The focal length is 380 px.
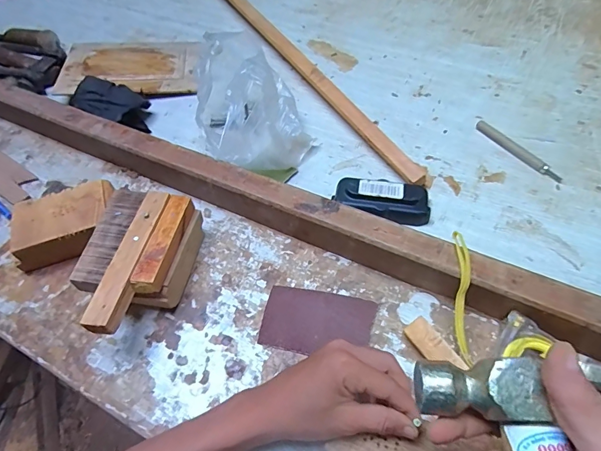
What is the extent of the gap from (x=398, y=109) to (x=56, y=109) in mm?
483

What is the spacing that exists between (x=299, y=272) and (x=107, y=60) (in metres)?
0.497

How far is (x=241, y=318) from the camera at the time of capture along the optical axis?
14.76 inches

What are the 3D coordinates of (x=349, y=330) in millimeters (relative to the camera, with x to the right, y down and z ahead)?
(46, 99, 360)

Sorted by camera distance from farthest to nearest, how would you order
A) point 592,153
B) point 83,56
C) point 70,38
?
1. point 70,38
2. point 83,56
3. point 592,153

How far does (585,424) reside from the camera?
16.8cm

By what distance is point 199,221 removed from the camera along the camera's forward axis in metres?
0.413

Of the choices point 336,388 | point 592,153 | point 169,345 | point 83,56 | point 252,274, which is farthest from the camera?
point 83,56

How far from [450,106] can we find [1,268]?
2.041 ft

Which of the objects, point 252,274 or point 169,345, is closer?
point 169,345

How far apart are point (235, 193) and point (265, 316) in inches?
5.51

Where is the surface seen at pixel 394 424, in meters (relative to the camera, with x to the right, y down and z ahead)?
(0.068, 0.144, 0.277)

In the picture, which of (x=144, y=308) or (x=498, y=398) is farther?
(x=144, y=308)

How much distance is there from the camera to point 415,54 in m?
0.660

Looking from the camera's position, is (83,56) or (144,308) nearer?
(144,308)

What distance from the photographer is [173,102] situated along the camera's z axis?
0.589 metres

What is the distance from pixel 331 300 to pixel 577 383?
0.742 feet

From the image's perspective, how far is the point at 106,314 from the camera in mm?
318

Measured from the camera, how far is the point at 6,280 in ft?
1.343

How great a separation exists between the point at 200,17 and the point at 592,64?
27.44 inches

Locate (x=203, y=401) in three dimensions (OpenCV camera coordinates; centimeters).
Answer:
(-8.6, 15.4, 33.0)

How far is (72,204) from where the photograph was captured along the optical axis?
41.9cm

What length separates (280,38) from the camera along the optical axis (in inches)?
25.38
